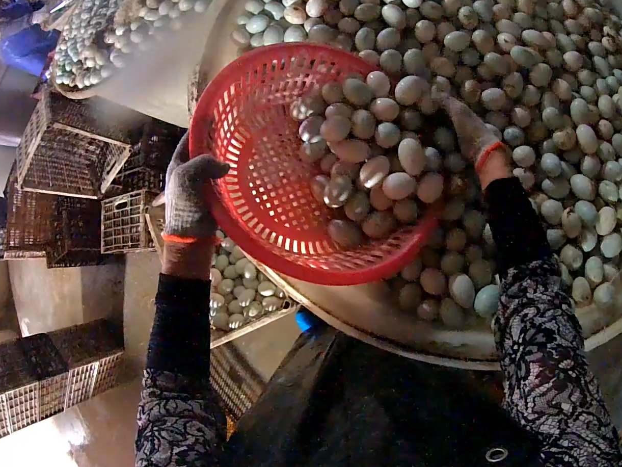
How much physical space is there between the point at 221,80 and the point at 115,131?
3.178 feet

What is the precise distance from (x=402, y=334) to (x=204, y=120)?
40.4cm

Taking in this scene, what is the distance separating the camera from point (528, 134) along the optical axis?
44.2 centimetres

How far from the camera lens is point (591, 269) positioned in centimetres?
36.0

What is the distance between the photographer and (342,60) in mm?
476

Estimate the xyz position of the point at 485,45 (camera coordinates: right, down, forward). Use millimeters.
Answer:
(321, -369, 445)

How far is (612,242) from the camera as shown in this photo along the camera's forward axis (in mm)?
340

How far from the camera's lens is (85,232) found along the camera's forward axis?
4.827 ft

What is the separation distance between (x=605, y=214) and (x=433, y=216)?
32.9 cm

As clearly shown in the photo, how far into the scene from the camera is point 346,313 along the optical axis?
45.9 cm

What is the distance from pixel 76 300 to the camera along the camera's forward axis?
185.6cm

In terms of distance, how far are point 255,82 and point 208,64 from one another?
0.18 meters

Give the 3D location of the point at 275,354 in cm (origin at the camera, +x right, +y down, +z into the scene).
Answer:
(-17.1, 56.5, 139.0)

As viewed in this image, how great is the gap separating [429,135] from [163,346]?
48.0 cm

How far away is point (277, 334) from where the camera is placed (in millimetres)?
1392

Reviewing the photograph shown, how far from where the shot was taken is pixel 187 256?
33.0 centimetres

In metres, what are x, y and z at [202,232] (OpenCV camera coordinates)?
(-0.122, -0.003, 0.335)
